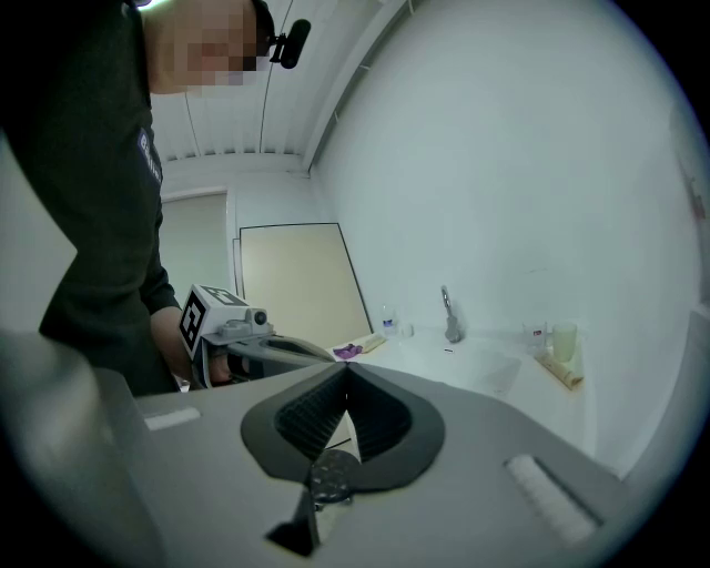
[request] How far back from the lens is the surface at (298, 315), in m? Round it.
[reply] 1.23
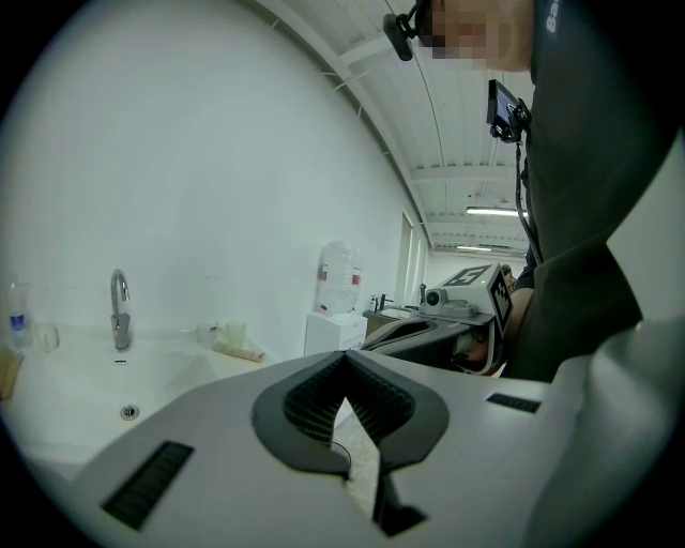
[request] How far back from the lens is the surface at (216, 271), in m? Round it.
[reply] 0.59
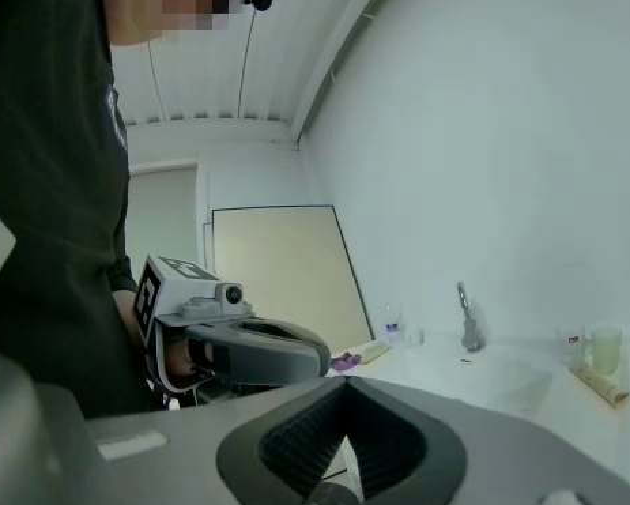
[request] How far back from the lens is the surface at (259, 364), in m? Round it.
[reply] 0.12
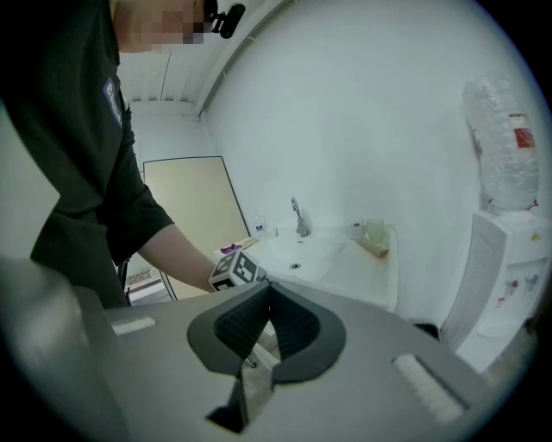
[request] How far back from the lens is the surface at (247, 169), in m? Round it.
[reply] 1.22
